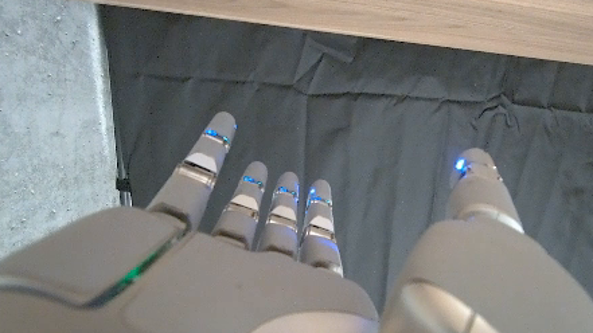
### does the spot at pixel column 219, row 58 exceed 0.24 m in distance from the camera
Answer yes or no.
Yes.

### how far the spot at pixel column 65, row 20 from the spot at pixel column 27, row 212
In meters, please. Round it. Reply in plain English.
In the real scene, the spot at pixel column 65, row 20 and the spot at pixel column 27, row 212 are separated by 0.29 m, point to point.

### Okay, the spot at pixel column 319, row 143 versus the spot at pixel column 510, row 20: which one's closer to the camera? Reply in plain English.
Between the spot at pixel column 319, row 143 and the spot at pixel column 510, row 20, the lens is nearest to the spot at pixel column 510, row 20.

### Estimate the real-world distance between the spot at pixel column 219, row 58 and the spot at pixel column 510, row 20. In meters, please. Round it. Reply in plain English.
Measured point to point, the spot at pixel column 219, row 58 and the spot at pixel column 510, row 20 are 0.48 m apart.

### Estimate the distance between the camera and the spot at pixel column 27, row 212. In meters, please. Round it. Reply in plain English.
The distance from the camera to the spot at pixel column 27, row 212 is 0.50 m.

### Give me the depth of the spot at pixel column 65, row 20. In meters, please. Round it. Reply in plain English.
The camera is separated from the spot at pixel column 65, row 20 by 0.55 m.

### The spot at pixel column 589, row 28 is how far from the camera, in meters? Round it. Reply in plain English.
From the viewpoint of this photo, the spot at pixel column 589, row 28 is 0.34 m away.

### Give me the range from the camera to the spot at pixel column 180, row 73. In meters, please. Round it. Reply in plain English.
The depth of the spot at pixel column 180, row 73 is 0.61 m.

